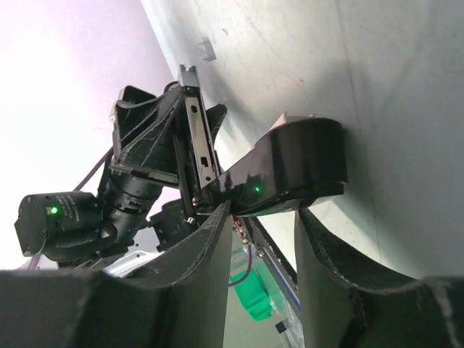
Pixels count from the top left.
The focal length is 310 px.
<question>How much lateral travel brings the tool tip in line with the stapler seen at (x=299, y=162)? Give it in centimeters. Roughly is fine.</question>
<answer>right by 1</answer>
